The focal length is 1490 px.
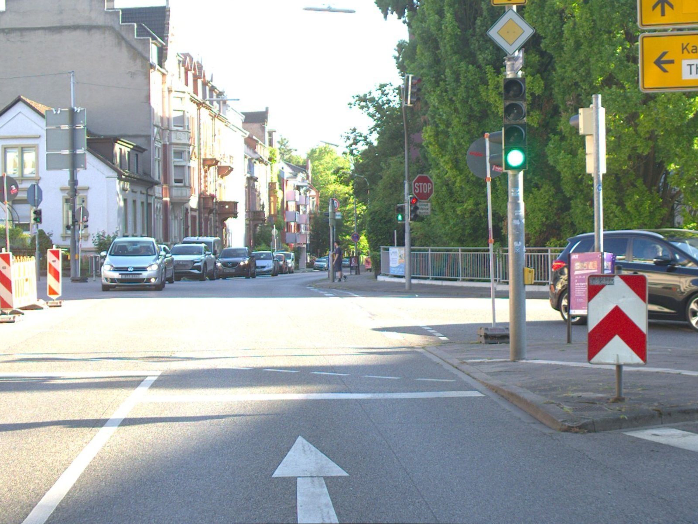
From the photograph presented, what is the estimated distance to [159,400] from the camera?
1456 cm

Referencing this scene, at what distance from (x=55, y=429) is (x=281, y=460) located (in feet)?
8.65

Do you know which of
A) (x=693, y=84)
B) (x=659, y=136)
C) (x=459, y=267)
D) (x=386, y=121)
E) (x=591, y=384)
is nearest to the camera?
(x=591, y=384)

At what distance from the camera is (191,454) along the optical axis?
11.0 metres

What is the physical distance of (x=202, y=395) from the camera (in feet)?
49.4

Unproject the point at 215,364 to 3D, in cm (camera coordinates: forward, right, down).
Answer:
(1861, -166, 127)

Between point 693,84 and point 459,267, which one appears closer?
point 693,84

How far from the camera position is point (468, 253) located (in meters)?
53.4

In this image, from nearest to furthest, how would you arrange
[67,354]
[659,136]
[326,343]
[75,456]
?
[75,456] → [67,354] → [326,343] → [659,136]

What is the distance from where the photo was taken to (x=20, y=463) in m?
10.4

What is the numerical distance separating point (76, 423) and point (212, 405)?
1768mm

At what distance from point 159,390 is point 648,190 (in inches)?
1190

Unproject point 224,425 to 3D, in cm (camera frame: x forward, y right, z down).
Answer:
(1257, -105, 137)

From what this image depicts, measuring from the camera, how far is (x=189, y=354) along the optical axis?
20386 millimetres

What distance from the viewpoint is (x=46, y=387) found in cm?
1592

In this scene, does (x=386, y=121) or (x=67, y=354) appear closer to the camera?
(x=67, y=354)

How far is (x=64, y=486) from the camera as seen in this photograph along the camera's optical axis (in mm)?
9535

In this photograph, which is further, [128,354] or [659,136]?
[659,136]

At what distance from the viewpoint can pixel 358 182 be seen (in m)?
76.3

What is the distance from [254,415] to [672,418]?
12.0 ft

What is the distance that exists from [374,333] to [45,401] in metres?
10.4

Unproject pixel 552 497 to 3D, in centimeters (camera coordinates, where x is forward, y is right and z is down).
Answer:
(904, 123, 141)

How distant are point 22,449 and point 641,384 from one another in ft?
21.1
